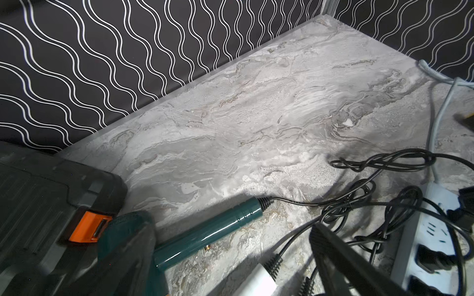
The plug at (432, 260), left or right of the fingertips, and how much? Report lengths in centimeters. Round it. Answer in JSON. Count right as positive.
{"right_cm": 25}
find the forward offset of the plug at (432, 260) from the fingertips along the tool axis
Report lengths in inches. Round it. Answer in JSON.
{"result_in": 2}
